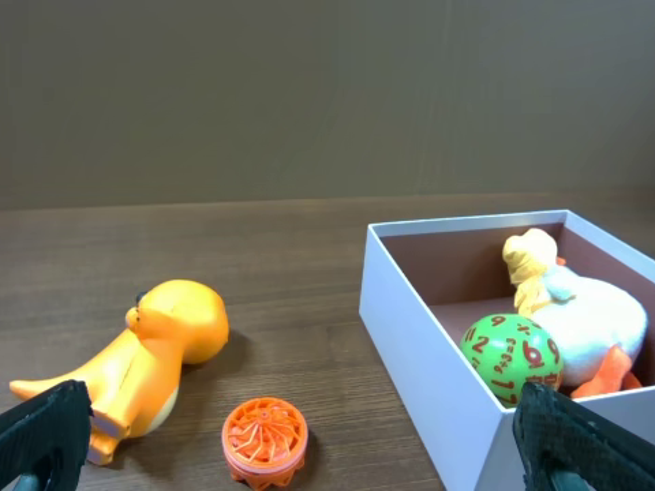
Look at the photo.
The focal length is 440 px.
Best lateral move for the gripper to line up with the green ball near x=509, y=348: right.
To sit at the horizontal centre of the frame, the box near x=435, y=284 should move left.
